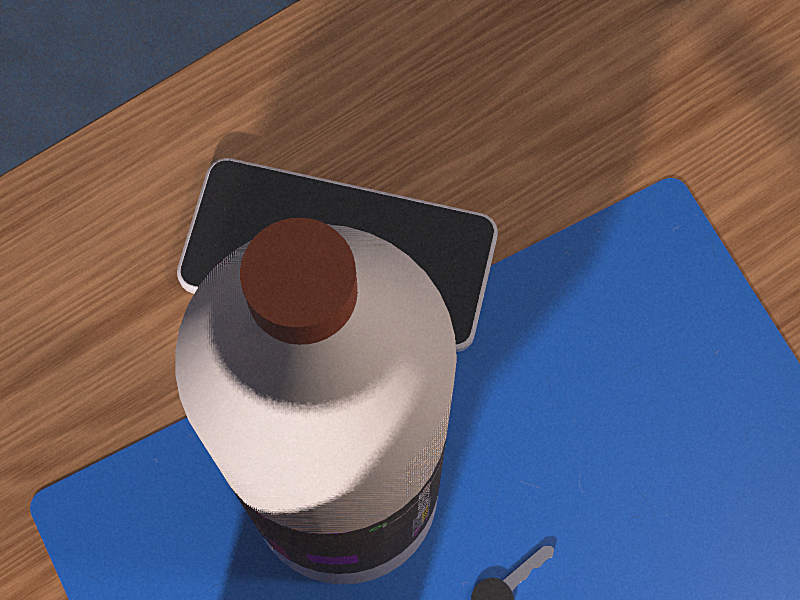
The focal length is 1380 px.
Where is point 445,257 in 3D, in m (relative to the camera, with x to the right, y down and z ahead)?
(0.022, -0.021, 0.678)

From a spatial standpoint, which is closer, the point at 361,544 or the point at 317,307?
the point at 317,307

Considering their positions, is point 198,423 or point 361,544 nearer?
point 198,423

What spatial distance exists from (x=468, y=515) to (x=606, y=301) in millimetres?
127

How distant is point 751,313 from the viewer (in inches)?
26.69

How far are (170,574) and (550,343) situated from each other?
212mm

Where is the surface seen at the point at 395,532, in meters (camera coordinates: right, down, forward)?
(-0.002, 0.091, 0.536)

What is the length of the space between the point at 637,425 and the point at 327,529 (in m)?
0.228

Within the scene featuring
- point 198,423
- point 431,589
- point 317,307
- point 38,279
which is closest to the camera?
point 317,307

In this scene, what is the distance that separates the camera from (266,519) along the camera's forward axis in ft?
1.625

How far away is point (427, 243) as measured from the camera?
681mm

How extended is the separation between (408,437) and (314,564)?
7.13 inches

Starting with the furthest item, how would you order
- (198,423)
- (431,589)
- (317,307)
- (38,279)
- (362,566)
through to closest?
(38,279) → (431,589) → (362,566) → (198,423) → (317,307)

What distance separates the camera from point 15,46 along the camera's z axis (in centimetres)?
166.4

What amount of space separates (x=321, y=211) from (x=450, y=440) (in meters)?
0.131

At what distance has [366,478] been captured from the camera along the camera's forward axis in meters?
0.415

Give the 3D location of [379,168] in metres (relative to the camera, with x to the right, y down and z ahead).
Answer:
(-0.010, -0.067, 0.704)

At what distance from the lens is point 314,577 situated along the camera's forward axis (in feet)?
2.063

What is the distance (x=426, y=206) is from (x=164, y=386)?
0.513 feet

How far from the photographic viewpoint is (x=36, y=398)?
0.666 metres

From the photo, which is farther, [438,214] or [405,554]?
[438,214]

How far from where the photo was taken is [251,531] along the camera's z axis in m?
0.645

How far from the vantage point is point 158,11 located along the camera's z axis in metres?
1.679
